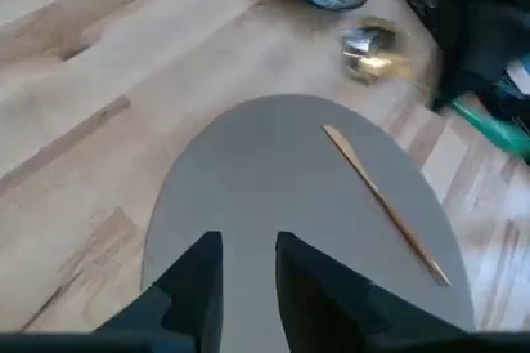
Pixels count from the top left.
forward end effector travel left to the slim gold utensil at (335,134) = 0.336 meters
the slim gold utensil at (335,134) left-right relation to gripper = right
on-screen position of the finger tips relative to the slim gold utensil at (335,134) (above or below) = below
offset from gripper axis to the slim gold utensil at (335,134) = right 0.114 meters; down 0.047 meters
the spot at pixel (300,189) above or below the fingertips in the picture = above
